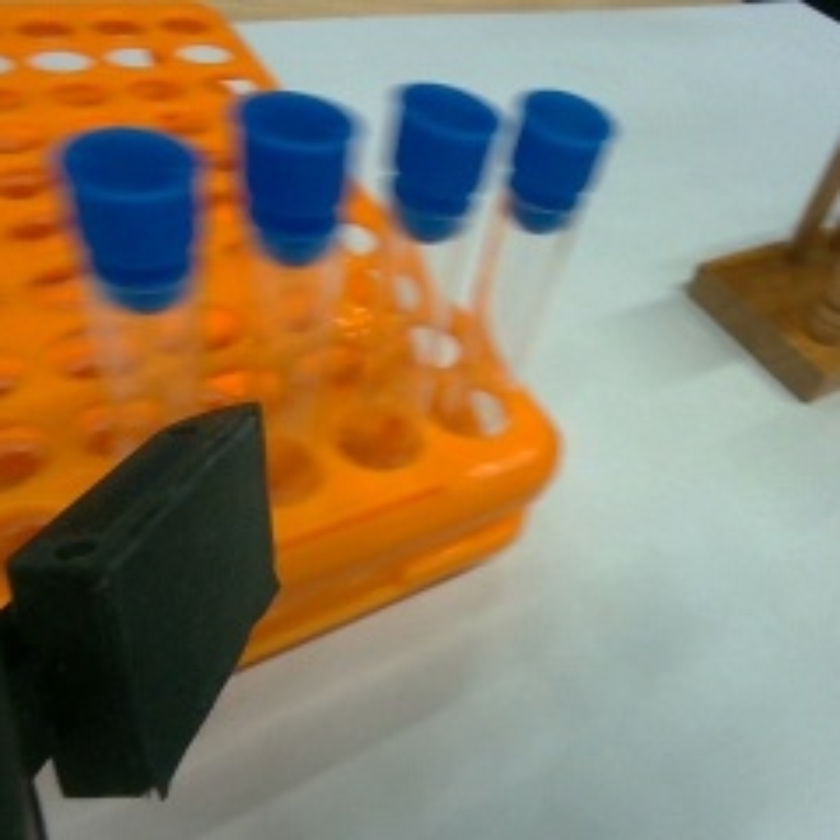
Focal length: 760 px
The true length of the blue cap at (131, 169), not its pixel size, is 0.8 inches.
